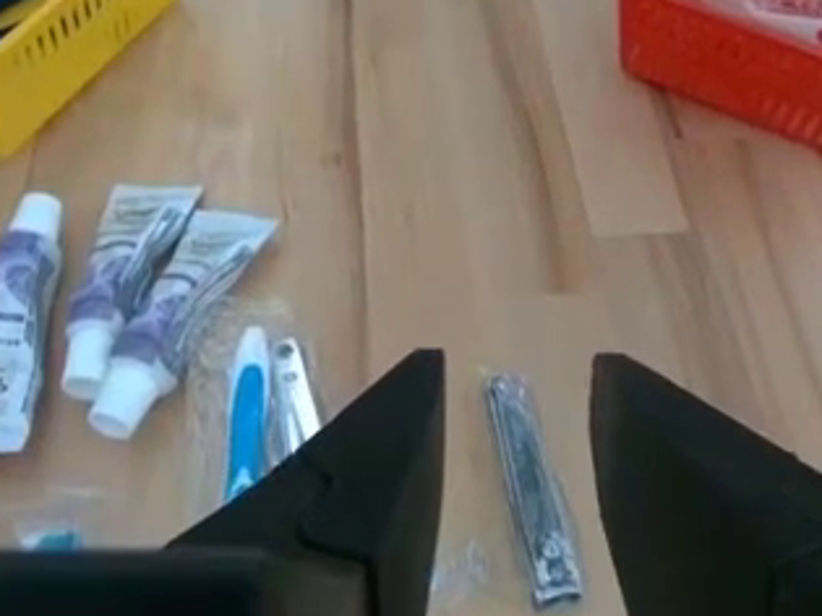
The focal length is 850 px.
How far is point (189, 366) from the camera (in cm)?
29.8
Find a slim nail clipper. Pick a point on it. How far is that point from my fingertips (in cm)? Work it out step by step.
Where the fingertips would meet: pixel (536, 381), depth ≈ 10.9 cm
Slim nail clipper: pixel (520, 486), depth ≈ 28.0 cm
Ahead = object depth − fingertip depth = 28.0 − 10.9 = 17.1 cm
Right of the fingertips ≈ 1.1 cm
Down from the fingertips ≈ 6.4 cm
Straight-line distance = √(ahead² + right² + down²) = √(17.1² + 1.1² + 6.4²) = 18.3 cm
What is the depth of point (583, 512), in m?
0.28
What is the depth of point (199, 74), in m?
0.39
